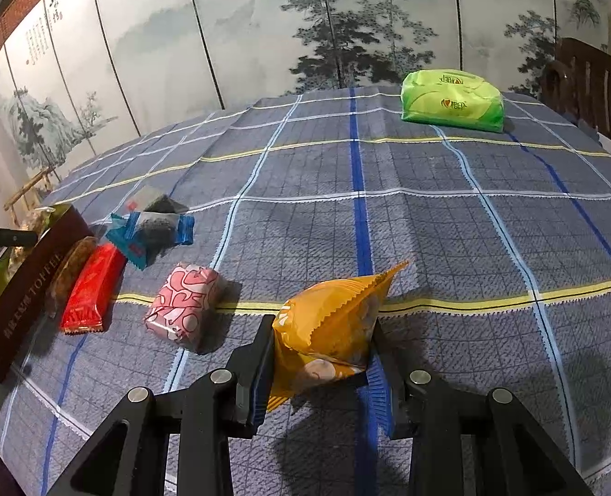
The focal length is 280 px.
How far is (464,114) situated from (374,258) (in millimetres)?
250

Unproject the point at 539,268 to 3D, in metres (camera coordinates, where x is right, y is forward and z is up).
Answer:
(0.148, 0.134, -0.013)

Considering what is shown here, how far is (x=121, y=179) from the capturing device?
400 mm

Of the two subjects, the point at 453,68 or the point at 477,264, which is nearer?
the point at 477,264

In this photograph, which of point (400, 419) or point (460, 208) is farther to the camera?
point (460, 208)

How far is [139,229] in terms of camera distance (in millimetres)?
204

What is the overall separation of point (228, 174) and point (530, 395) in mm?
322

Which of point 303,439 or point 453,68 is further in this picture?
point 453,68

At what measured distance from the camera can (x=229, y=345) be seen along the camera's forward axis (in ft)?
0.476

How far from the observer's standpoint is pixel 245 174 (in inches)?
11.41

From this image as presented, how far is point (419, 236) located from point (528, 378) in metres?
0.114

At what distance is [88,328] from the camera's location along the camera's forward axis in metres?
0.167

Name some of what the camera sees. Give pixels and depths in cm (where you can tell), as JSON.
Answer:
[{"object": "red bar", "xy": [89, 290], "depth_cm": 18.6}, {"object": "pink patterned sweet", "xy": [183, 302], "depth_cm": 14.3}, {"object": "orange snack packet", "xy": [332, 324], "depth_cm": 8.6}, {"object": "painted folding screen", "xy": [318, 8], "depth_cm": 71.9}, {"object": "brown snack packet", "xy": [71, 267]}, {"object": "green tissue pack", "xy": [451, 98], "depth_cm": 27.5}]

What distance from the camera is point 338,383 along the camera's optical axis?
11.9 cm

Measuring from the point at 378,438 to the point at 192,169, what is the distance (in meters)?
0.349

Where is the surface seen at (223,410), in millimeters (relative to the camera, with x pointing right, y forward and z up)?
(-23, 66, -44)

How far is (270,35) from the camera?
0.814 meters

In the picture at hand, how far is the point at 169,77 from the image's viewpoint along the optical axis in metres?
0.954
